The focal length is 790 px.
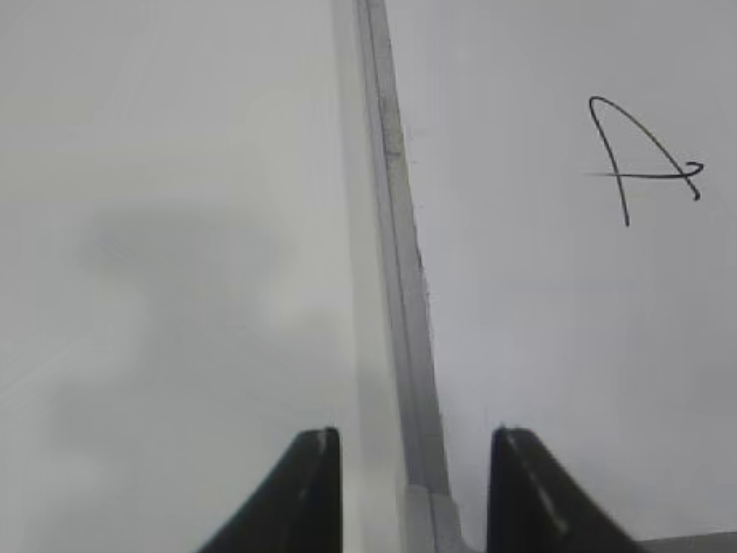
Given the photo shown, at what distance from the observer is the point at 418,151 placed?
0.440 meters

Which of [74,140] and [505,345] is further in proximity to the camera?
[74,140]

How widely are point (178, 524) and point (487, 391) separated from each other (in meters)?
0.146

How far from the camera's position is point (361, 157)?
44.1cm

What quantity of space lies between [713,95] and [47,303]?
0.381 meters

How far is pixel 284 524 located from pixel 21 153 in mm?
423

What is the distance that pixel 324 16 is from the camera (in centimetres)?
50.5

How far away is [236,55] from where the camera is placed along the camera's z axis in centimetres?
49.0

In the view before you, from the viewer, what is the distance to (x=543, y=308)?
381 millimetres

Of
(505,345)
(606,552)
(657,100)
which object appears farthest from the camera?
(657,100)

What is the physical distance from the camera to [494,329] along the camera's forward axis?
376 millimetres

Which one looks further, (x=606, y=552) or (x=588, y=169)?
(x=588, y=169)

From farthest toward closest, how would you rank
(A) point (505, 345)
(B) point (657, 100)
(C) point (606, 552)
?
(B) point (657, 100)
(A) point (505, 345)
(C) point (606, 552)

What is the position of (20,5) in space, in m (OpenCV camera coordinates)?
(-0.226, -0.176, 0.527)

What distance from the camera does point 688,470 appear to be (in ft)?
1.095

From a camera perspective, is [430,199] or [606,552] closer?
[606,552]

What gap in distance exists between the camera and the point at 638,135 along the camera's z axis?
437 mm

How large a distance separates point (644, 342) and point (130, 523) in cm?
24.3

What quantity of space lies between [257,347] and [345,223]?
0.272 feet

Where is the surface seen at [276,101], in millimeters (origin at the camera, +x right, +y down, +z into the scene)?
(-54, -103, 467)

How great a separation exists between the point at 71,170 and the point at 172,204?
6.5 cm

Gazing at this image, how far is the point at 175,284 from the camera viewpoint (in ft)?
1.319

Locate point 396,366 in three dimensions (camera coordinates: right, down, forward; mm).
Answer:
(13, 42, 369)
